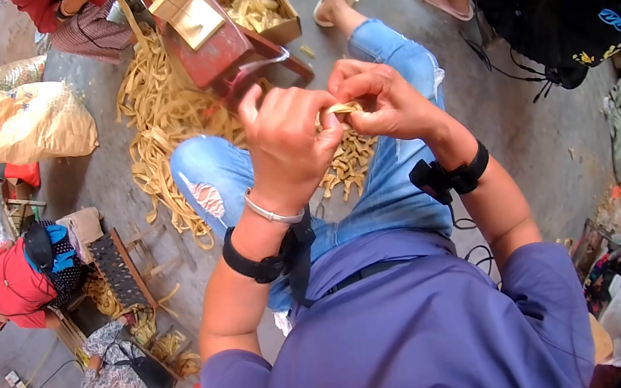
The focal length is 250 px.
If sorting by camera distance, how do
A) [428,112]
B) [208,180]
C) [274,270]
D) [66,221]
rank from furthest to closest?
[66,221] > [208,180] > [274,270] > [428,112]

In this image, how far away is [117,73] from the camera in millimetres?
827

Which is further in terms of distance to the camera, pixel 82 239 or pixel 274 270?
pixel 82 239

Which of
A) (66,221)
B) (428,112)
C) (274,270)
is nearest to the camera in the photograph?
(428,112)

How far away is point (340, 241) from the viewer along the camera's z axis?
390 millimetres

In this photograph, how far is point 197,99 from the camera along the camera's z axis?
0.707 metres

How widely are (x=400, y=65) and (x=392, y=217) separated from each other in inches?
10.73

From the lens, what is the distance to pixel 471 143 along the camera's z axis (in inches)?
9.32

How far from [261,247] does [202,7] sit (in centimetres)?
41.9

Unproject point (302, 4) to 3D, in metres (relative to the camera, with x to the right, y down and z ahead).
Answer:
(-0.010, -0.659, 0.698)

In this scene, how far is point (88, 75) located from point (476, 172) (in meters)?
1.713

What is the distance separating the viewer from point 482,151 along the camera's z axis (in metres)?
0.240

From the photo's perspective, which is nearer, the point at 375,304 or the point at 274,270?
the point at 375,304

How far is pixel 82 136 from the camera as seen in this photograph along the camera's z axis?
2.762ft

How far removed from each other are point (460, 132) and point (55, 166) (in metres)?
2.053

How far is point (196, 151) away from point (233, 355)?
0.981 feet

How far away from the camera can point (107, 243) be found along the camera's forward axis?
0.698m

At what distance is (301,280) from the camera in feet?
1.225

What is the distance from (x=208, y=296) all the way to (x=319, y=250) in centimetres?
19.7

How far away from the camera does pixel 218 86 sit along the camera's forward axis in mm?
539

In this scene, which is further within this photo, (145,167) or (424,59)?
(145,167)

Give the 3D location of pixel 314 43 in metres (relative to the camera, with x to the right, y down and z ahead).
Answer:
(0.024, -0.489, 0.721)

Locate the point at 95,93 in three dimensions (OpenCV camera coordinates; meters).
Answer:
(-1.112, -0.531, 0.883)
